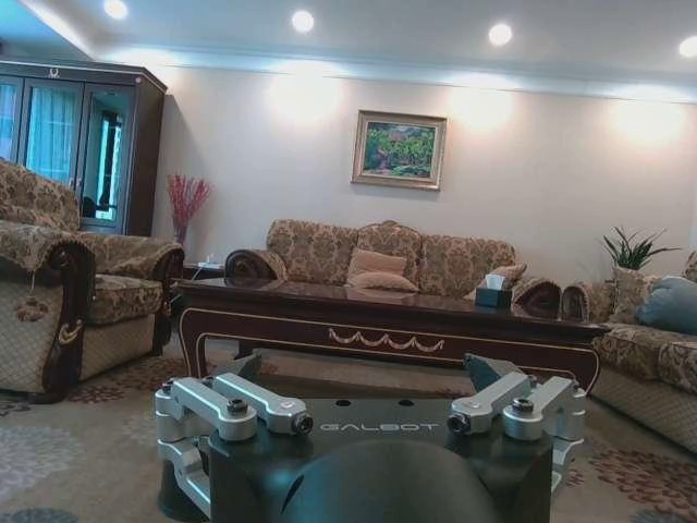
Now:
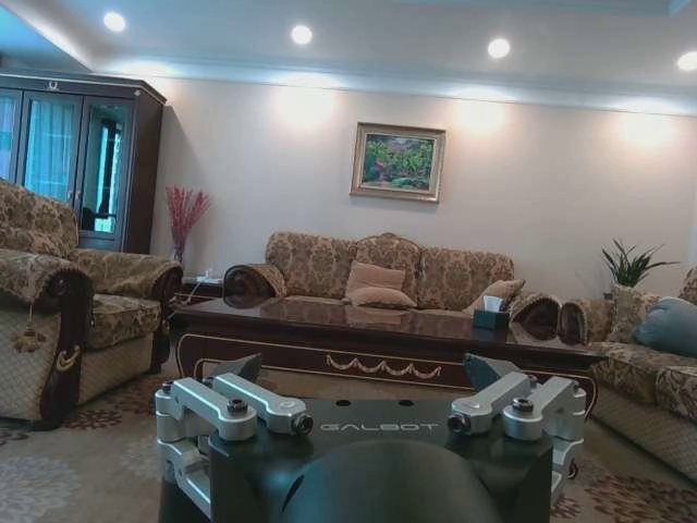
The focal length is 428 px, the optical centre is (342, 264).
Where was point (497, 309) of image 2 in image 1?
[499, 288]
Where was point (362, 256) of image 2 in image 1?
[363, 243]
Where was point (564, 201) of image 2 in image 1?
[566, 188]
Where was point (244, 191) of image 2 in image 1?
[245, 179]
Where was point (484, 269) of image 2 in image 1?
[485, 256]
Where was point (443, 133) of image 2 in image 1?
[444, 121]
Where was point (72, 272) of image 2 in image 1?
[74, 245]
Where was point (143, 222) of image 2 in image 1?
[144, 210]
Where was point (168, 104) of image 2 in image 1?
[169, 92]
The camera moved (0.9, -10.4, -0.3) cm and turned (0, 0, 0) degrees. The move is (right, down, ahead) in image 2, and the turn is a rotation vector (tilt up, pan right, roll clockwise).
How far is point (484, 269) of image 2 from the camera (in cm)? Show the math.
Same point in image 1: (485, 256)
Lens distortion: small
Corrected for the turn = (485, 256) rotated by (0, 0, 0) degrees = (485, 256)
Disparity in y = 256 − 269 = -13 px
Pixels from centre = 256 − 264 = -8 px
Depth = (focal length × move down − pixels from centre × move ahead) / disparity = (428 × (-10.4) − (-8) × (-0.3)) / (-13) = (-4451.2 − 2.4) / (-13) = -4453.6 / (-13) = 342.6 cm
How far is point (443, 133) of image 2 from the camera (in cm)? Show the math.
Same point in image 1: (444, 121)
Lens distortion: small
Corrected for the turn = (444, 121) rotated by (0, 0, 0) degrees = (444, 121)
Disparity in y = 121 − 133 = -12 px
Pixels from centre = 121 − 264 = -143 px
Depth = (focal length × move down − pixels from centre × move ahead) / disparity = (428 × (-10.4) − (-143) × (-0.3)) / (-12) = (-4451.2 − 42.9) / (-12) = -4494.1 / (-12) = 374.5 cm
